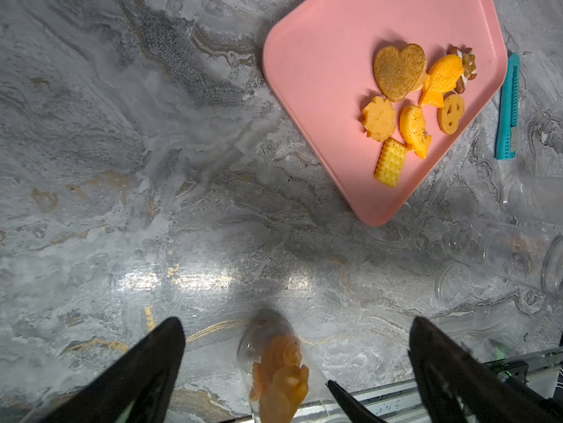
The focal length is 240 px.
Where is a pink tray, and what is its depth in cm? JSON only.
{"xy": [323, 44], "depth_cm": 22.8}
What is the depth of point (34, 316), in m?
0.172
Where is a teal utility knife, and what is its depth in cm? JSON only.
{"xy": [506, 141], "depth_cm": 35.0}
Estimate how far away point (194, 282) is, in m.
0.212
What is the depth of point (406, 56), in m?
0.239
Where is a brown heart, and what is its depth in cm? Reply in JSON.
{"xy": [398, 65], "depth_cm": 24.2}
